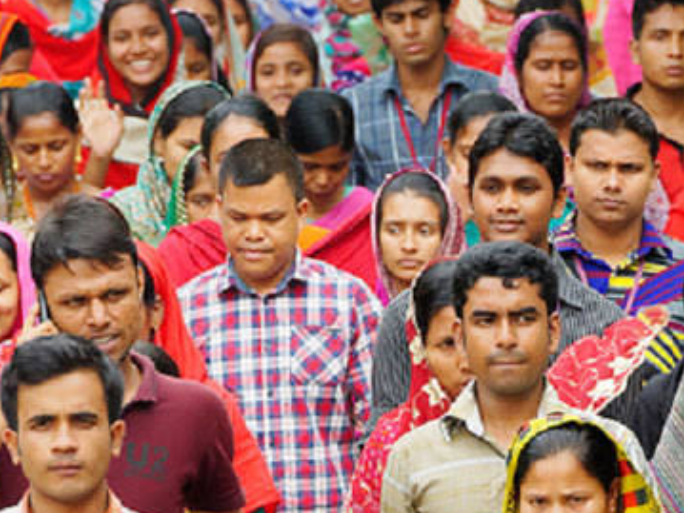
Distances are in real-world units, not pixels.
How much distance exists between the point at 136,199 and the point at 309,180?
95 cm

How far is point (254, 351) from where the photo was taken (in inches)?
674

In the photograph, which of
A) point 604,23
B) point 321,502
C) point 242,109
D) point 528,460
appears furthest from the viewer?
point 604,23

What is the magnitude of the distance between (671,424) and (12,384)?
226cm

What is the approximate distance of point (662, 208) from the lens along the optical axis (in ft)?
63.7

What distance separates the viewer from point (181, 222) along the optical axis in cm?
2009

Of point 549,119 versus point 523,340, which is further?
point 549,119

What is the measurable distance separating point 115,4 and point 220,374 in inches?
253

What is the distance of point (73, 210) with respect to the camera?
49.3 ft

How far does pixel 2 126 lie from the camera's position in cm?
2102

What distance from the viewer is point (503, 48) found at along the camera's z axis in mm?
25096

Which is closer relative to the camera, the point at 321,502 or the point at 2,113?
the point at 321,502

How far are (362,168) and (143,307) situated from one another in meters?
6.00

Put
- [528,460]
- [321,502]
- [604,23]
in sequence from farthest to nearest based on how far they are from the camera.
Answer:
[604,23] > [321,502] > [528,460]

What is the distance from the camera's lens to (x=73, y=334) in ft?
44.8

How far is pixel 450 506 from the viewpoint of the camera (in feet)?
46.3

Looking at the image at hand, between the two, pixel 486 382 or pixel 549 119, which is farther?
pixel 549 119

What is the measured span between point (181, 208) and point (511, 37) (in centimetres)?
226

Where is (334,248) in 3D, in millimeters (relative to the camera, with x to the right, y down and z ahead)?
(-26, -26, 19689)

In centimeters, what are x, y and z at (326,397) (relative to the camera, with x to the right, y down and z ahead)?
(-5, 42, 1694)

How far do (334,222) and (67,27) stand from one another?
6.24 metres

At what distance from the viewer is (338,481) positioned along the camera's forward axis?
16778 mm

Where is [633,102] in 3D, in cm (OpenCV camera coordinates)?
(101, -53, 1968)
